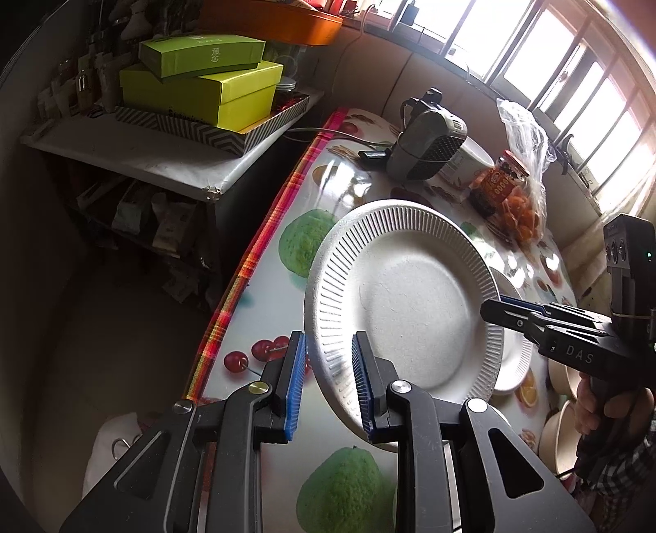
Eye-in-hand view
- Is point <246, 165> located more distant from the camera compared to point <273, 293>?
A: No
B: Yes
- B
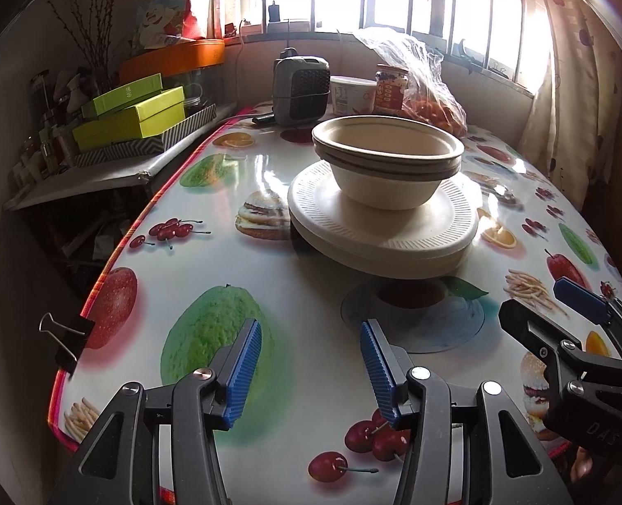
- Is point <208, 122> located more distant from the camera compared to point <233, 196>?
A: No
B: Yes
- B
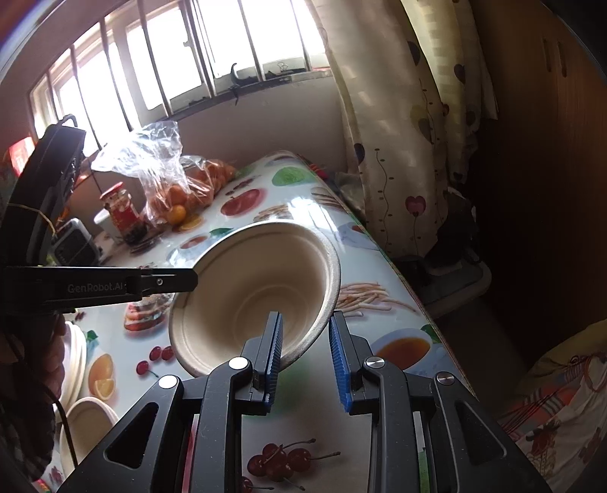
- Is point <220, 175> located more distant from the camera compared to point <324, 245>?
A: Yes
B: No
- A
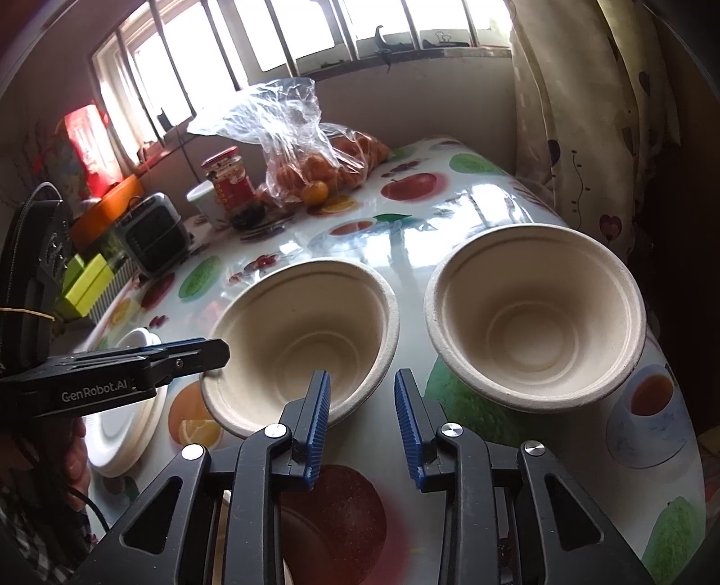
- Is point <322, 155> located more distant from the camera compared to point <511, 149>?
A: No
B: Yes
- A
